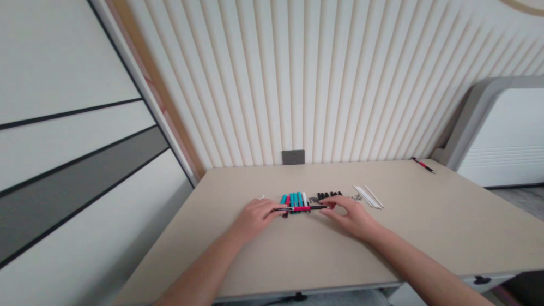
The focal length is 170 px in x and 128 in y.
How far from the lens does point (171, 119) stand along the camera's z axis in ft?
1.933

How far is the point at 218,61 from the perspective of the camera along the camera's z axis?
0.457 m

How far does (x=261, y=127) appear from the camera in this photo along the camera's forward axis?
59.6cm

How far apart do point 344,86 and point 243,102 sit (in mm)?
318

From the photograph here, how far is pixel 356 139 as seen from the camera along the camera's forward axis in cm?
62.5

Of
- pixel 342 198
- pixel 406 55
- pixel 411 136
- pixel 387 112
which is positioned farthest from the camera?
pixel 411 136

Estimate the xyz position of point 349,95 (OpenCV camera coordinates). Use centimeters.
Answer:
(24.8, -24.6, 50.8)

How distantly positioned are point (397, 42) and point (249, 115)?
49.9 cm

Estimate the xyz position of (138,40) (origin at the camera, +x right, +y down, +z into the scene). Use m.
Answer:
(-0.315, -0.356, 0.432)

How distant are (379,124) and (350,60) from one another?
0.308m

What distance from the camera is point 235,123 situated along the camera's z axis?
1.916 ft

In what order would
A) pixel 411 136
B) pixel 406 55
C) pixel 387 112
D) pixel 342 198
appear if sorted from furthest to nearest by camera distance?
1. pixel 411 136
2. pixel 387 112
3. pixel 406 55
4. pixel 342 198

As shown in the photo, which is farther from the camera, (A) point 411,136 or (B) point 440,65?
(A) point 411,136

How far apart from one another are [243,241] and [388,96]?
65.8 cm

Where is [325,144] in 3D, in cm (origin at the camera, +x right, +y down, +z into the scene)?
(20.8, -4.6, 64.1)

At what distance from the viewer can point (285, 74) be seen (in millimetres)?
472

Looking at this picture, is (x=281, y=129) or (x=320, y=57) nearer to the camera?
(x=320, y=57)

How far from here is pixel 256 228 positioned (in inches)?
15.05

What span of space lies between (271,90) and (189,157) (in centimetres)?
44.9

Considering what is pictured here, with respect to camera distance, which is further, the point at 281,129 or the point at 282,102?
the point at 281,129

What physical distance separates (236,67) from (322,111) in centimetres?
30.4

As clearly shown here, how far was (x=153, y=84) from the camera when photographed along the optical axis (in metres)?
0.508

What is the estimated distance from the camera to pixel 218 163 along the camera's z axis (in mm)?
719
